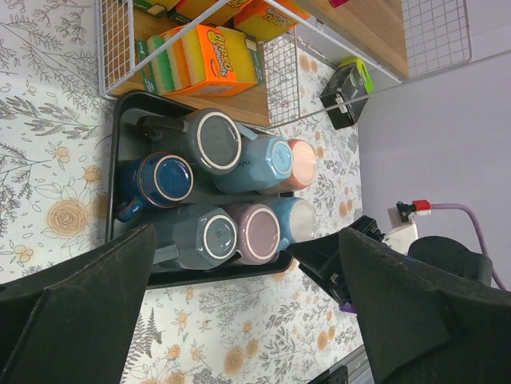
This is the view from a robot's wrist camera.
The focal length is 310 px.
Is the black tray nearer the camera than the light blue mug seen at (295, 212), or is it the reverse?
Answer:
black tray
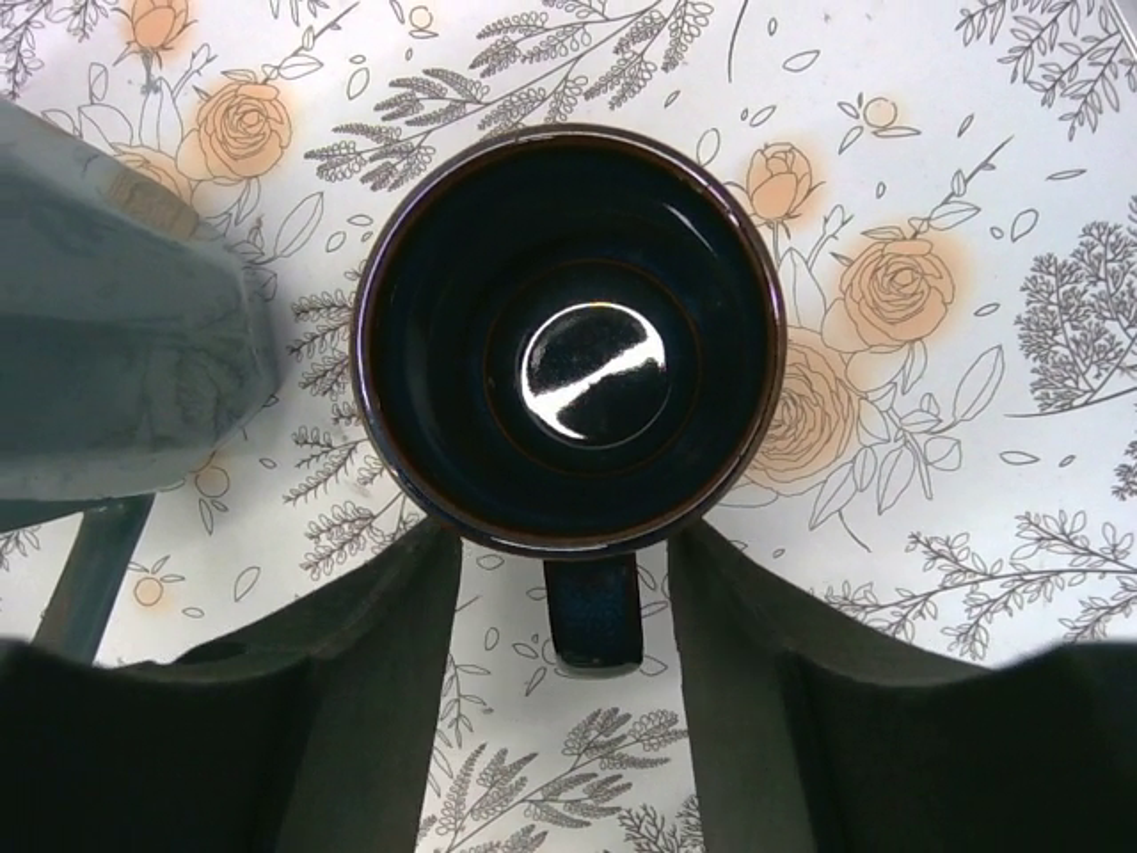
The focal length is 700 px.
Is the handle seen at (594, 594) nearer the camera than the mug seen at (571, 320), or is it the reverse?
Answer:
handle
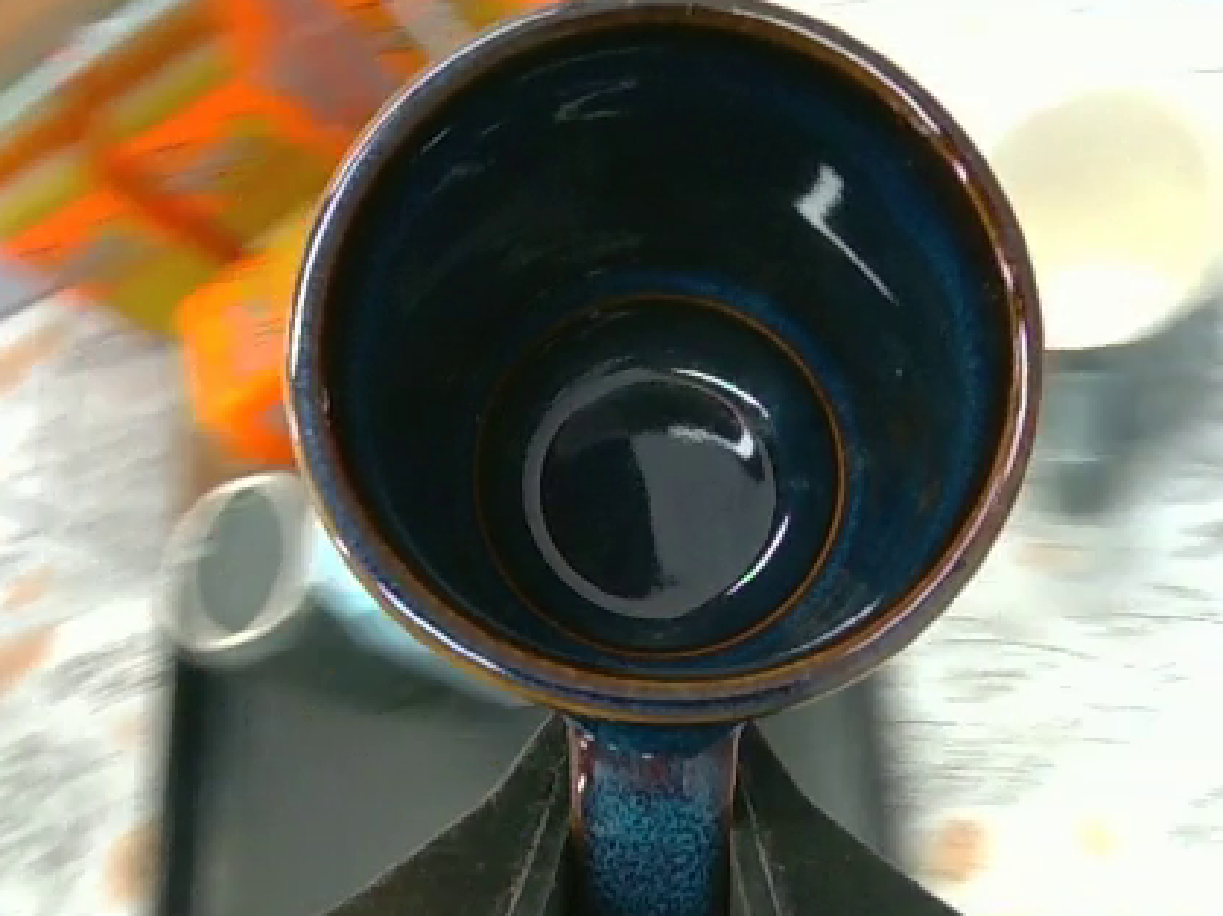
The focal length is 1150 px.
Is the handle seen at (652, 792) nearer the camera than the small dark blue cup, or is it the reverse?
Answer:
handle
